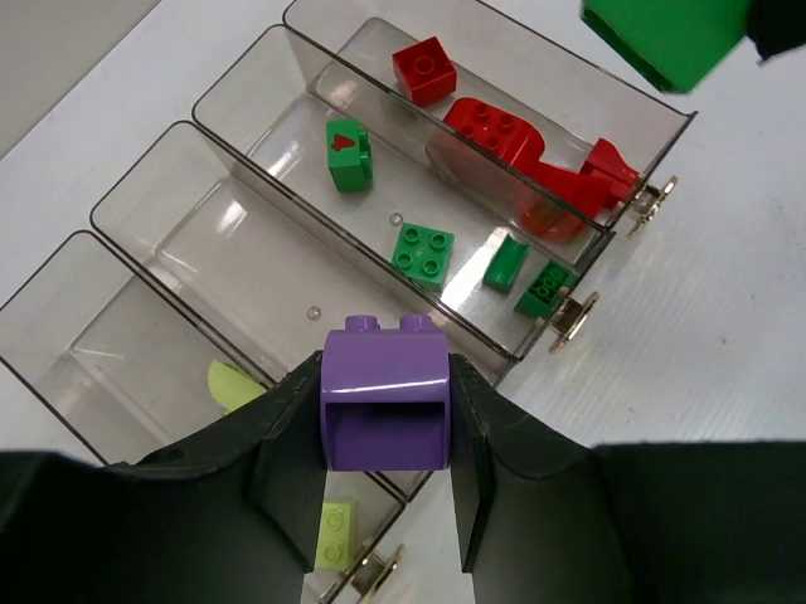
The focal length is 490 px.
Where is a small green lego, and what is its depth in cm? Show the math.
Location: (423, 248)
Edges: (394, 251), (447, 263)
Apparent size = √((447 - 394)² + (263 - 251)²) = 54 px
Real size ≈ 3.1 cm
Depth = focal length × real size / apparent size = 490 × 3.1 / 54 = 28.1 cm
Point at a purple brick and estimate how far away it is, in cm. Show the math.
Location: (384, 402)
Edges: (384, 330), (384, 469)
Apparent size = 469 - 330 = 139 px
Real size ≈ 3.5 cm
Depth = focal length × real size / apparent size = 490 × 3.5 / 139 = 12.3 cm
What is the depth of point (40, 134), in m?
0.348
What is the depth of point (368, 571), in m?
0.228
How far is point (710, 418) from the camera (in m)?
0.273
